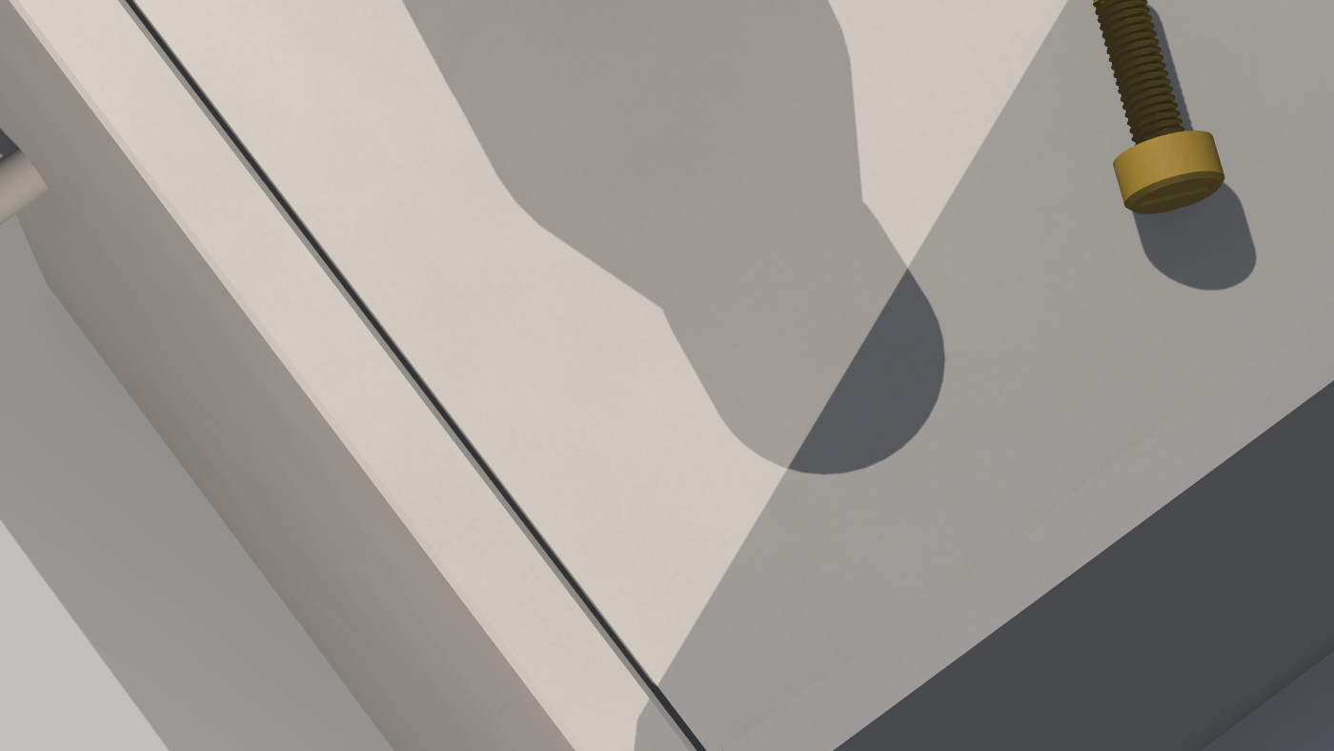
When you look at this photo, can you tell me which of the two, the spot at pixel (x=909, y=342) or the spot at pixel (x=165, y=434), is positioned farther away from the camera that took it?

The spot at pixel (x=165, y=434).

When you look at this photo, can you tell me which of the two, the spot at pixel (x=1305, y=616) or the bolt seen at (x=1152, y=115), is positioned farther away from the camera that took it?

The spot at pixel (x=1305, y=616).

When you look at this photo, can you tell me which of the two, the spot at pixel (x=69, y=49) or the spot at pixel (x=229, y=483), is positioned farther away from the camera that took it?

The spot at pixel (x=229, y=483).

